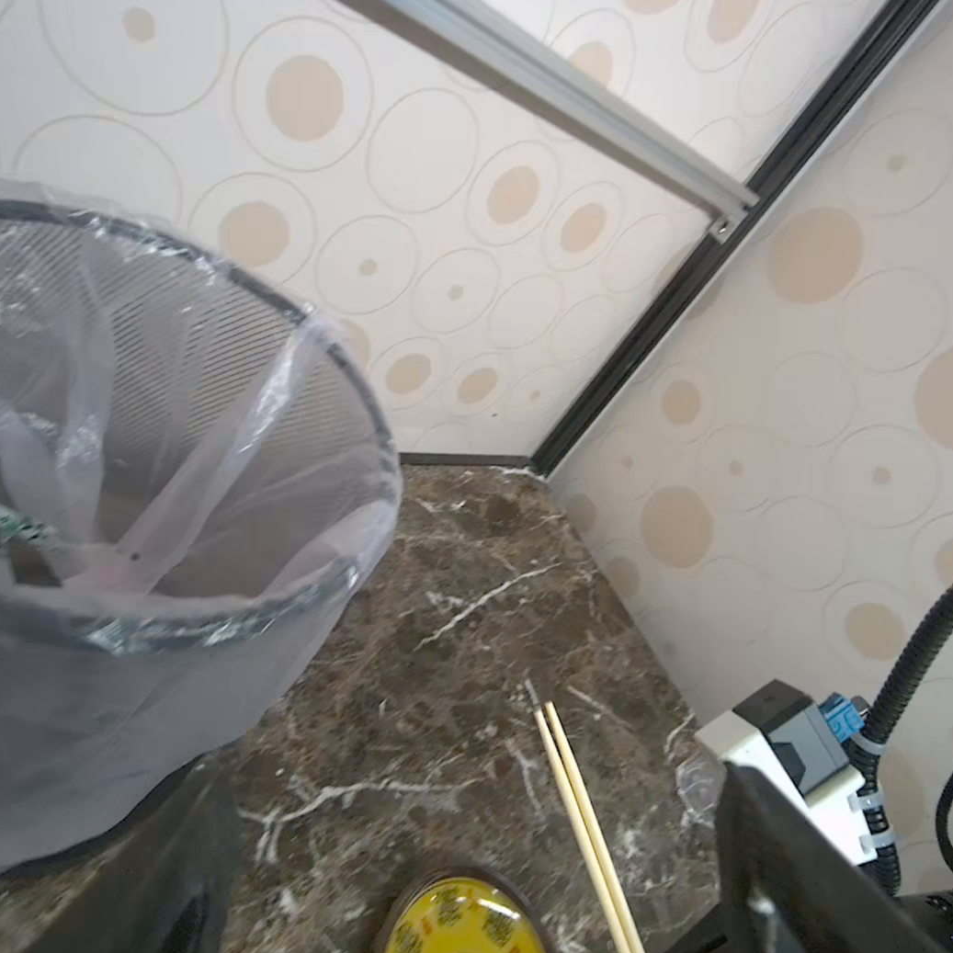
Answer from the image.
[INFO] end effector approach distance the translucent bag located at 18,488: 22.8 cm
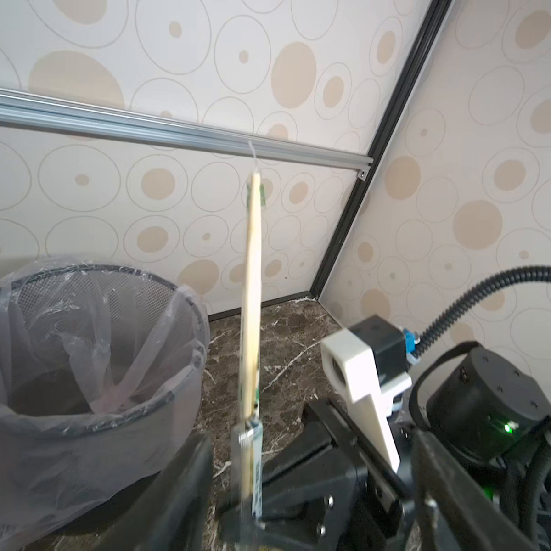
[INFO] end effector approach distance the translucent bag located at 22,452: 10.3 cm
